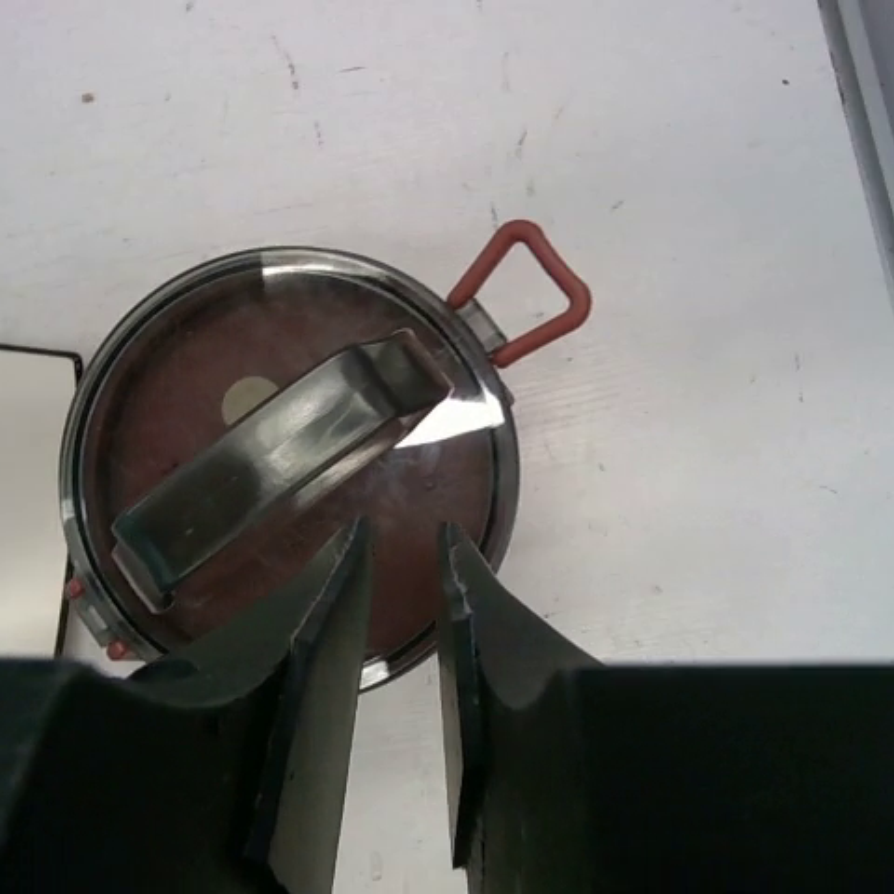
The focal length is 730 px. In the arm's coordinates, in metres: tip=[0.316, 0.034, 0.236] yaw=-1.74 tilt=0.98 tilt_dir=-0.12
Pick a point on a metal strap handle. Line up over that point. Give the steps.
Metal strap handle: at (284, 457)
Where the gripper would land: (427, 534)
Gap right in the image ≈ -0.035 m
Gap up in the image ≈ 0.020 m
Image right, in the arm's axes = (cos(yaw), sin(yaw)) = (cos(-1.74), sin(-1.74)) = (-0.168, -0.986)
Image up, in the arm's axes = (-sin(yaw), cos(yaw)) = (0.986, -0.168)
Move = gap right × image right + gap up × image up = -0.035 × (-0.168, -0.986) + 0.020 × (0.986, -0.168) = (0.026, 0.031) m
New position = tip + move = (0.316, 0.034) + (0.026, 0.031) = (0.342, 0.065) m
Distance to move = √(0.026² + 0.031²) = 0.040 m
Already lined up (within 0.02 m)? 0.040 ≥ 0.02, so no
